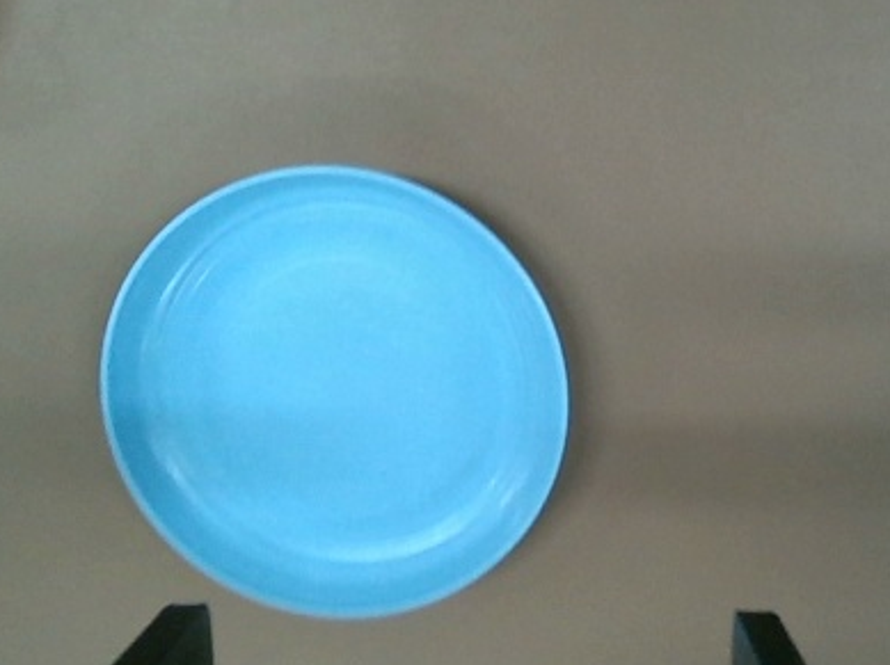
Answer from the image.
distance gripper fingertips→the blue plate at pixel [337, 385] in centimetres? Approx. 24.3 cm.
